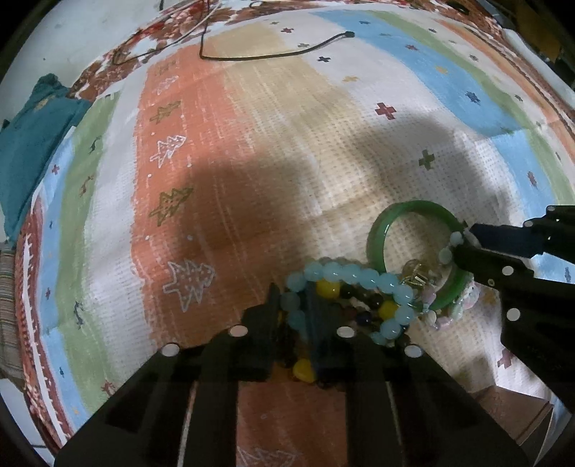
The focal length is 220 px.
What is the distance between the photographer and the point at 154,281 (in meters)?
0.13

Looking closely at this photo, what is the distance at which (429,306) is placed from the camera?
11.0 cm

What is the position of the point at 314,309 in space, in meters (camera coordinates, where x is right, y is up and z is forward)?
(0.010, -0.033, 0.095)

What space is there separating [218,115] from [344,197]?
0.14m

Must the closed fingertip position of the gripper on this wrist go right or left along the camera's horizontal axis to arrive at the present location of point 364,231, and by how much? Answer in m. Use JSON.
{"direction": "right", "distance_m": 0.046}

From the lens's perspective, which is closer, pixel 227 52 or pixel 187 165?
pixel 187 165

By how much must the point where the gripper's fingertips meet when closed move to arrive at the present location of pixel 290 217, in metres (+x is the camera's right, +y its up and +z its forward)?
(0.000, 0.047, 0.009)

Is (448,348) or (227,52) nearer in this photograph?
(448,348)

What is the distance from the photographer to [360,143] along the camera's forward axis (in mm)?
147

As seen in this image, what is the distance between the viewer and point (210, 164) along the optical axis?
159mm

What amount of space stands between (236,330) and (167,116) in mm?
230

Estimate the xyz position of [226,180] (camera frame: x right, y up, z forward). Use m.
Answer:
(-0.046, 0.041, 0.151)

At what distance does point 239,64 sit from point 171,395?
0.991 feet

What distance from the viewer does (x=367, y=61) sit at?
18.1 cm

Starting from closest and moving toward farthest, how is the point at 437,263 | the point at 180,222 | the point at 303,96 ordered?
the point at 437,263 → the point at 180,222 → the point at 303,96

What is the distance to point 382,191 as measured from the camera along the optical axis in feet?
0.45

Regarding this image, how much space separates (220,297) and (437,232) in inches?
5.81

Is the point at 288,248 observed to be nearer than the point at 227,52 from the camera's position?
Yes

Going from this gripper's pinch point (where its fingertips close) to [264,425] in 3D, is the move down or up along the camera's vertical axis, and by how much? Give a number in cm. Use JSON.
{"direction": "down", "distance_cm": 8.1}

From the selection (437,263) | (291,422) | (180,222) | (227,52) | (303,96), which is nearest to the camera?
(291,422)

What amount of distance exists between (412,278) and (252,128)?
16.4cm

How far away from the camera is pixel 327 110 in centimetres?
16.1

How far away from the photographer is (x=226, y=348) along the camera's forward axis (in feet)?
0.22

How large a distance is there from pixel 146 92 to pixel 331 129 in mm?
278

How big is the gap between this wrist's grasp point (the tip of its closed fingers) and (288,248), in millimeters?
28

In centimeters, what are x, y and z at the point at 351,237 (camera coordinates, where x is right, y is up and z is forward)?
(3.7, 0.0, 13.2)

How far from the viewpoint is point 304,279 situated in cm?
12.3
